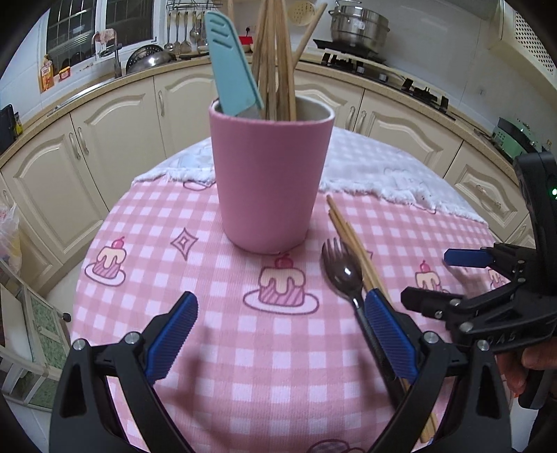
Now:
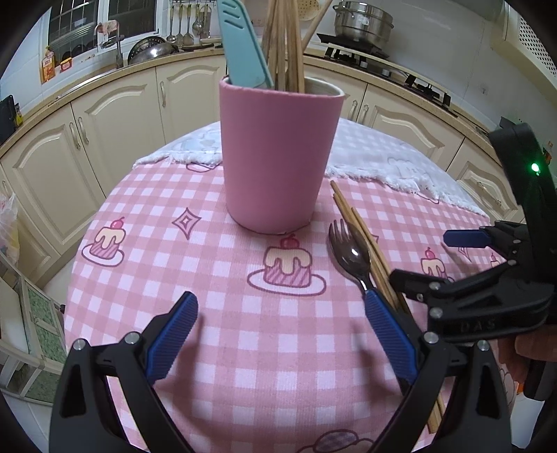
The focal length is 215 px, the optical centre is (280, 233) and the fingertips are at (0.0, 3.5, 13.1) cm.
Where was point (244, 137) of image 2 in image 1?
[235, 165]
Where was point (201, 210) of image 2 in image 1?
[198, 230]
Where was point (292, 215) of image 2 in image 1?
[286, 236]
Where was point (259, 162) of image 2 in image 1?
[251, 188]
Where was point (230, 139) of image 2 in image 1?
[222, 166]
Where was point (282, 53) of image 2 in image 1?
[272, 70]
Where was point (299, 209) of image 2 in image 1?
[292, 230]
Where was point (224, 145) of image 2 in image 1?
[217, 171]
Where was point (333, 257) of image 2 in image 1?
[326, 276]
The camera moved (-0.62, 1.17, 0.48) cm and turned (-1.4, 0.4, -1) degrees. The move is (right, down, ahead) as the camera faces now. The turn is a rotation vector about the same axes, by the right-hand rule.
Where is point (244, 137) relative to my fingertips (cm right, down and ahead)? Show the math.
In image 1: (235, 165)
Lens distortion: too large to triangulate
Depth by eye ≈ 11.2 cm
Right of the camera ≈ -2.0 cm
Down from the camera ≈ -5.4 cm
From the fingertips = (right, down, depth) - fingertips = (-2.0, -5.4, 11.2) - (0.0, 3.5, 13.1) = (-2.0, -8.9, -1.9) cm
Between the fingers? no
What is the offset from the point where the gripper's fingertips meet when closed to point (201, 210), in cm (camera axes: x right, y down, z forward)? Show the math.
In image 1: (198, 230)
Lens distortion: too large to triangulate
Depth by eye ≈ 17.8 cm
Right of the camera ≈ -6.9 cm
Down from the camera ≈ -2.0 cm
From the fingertips = (right, down, depth) - fingertips = (-6.9, -2.0, 17.8) - (0.0, 3.5, 13.1) = (-6.9, -5.5, 4.7) cm
Between the fingers? no
